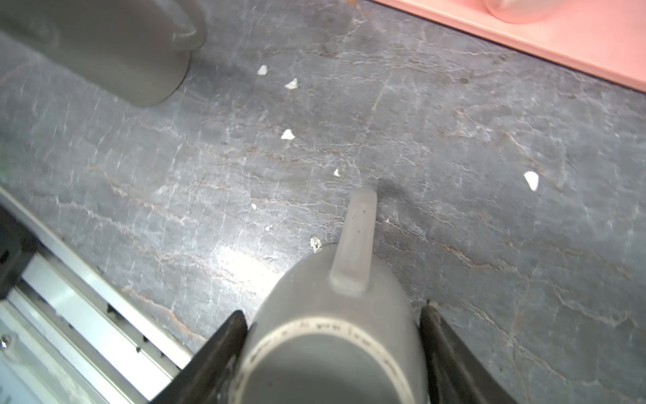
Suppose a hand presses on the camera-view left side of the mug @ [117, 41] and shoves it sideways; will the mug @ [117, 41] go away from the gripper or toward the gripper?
Toward the gripper.

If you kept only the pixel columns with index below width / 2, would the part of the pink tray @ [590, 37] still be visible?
No.

